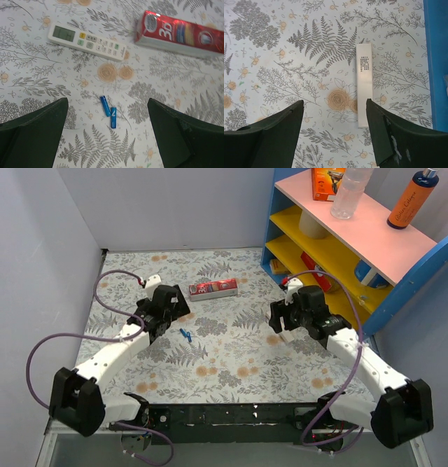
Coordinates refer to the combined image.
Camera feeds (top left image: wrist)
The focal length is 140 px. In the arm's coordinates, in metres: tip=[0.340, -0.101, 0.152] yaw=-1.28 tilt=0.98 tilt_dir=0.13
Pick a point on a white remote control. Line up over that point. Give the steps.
White remote control: pixel (87, 41)
Going straight down, the gripper lands at: (93, 98)
Offset right in the picture ≈ -0.015 m
Offset up in the picture ≈ 0.110 m
Picture right, in the arm's axes = (cos(yaw), sin(yaw)) = (cos(-1.28), sin(-1.28)) = (0.287, -0.958)
Picture up, in the arm's axes = (-sin(yaw), cos(yaw)) = (0.958, 0.287)
Move = offset right · picture right + offset up · picture up = -0.015 · (0.287, -0.958) + 0.110 · (0.958, 0.287) = (0.101, 0.046) m
Goal = tip + move = (0.340, -0.101) + (0.101, 0.046) = (0.441, -0.055) m
Distance to move = √(0.101² + 0.046²) = 0.111 m
Lined up before moving (within 0.02 m)? 0.111 ≥ 0.02, so no
